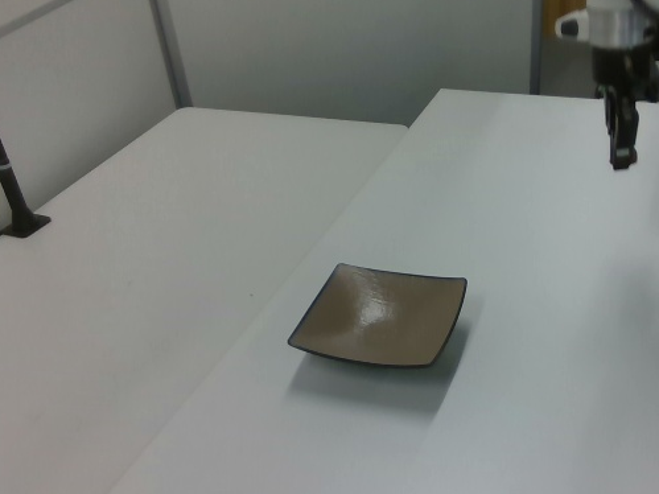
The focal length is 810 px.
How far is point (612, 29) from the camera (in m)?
1.022
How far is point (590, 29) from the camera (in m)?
1.046
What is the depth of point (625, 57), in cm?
105.1
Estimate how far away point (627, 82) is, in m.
1.060
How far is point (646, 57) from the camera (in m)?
1.055
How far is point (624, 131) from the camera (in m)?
1.077
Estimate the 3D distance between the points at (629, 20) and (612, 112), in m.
0.130
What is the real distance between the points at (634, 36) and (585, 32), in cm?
6.5
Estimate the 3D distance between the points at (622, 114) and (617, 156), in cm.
8.8
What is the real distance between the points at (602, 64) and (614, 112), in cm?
7.2
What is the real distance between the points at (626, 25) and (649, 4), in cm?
10.8
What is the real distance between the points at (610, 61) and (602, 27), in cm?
4.7
